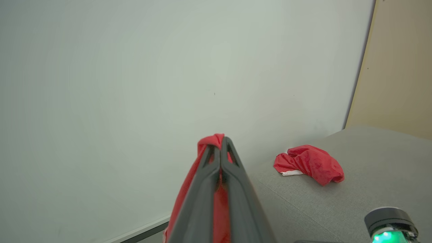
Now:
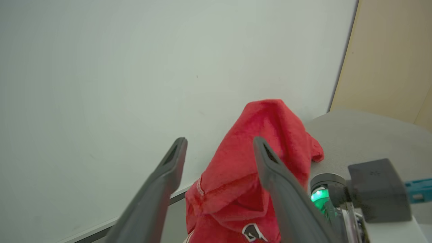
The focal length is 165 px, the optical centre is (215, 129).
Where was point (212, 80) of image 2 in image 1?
[229, 94]
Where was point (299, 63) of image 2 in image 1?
[314, 77]
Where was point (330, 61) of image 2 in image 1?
[346, 74]
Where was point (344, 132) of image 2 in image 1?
[364, 148]
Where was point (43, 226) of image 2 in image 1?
[64, 234]
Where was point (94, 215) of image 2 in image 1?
[112, 224]
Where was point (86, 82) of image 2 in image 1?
[113, 97]
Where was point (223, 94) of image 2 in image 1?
[239, 108]
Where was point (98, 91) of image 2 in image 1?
[123, 105]
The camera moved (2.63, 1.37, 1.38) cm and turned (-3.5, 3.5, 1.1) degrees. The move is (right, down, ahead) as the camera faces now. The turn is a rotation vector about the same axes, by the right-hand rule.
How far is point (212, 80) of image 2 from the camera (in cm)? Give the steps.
Same point in image 1: (229, 94)
Lens distortion: small
Corrected for the turn = (229, 94) rotated by (3.5, -3.5, -1.1) degrees = (218, 83)
Parallax in x = 218 − 212 = 6 px, too small to triangulate
Depth by eye ≈ 72.4 cm
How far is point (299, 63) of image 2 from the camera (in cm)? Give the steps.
Same point in image 1: (314, 77)
Lens distortion: small
Corrected for the turn = (314, 77) rotated by (3.5, -3.5, -1.1) degrees = (302, 66)
Parallax in x = 302 − 299 = 3 px, too small to triangulate
Depth by eye ≈ 106.8 cm
